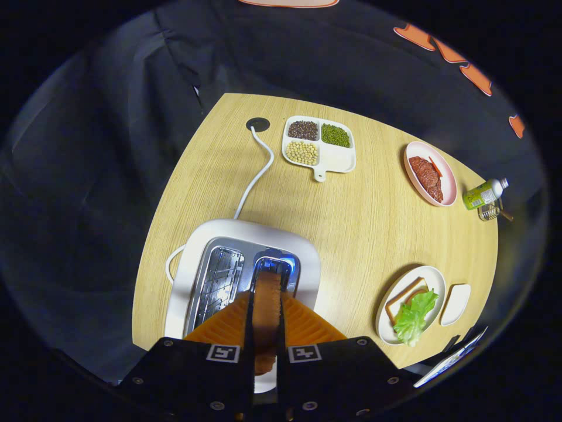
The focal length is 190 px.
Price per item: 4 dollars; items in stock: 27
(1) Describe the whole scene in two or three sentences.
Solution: A gripper with orange fingers holds a brown slice over a white toaster on a light wooden table. Around it are a divided dish of beans, a dish of reddish food, and a dish with bread and a green lettuce leaf. Dark fabric surrounds the table.
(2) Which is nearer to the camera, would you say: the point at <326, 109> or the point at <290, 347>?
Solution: point at <290, 347>
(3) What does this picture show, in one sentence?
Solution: It shows a wide-angle view of a gripper working at a toaster on a wooden table with several dishes of food.
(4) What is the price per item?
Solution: 4 dollars
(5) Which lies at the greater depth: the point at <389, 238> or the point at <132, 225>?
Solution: point at <132, 225>
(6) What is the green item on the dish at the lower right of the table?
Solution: It is a leaf of lettuce.
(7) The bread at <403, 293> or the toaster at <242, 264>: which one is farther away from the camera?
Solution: bread
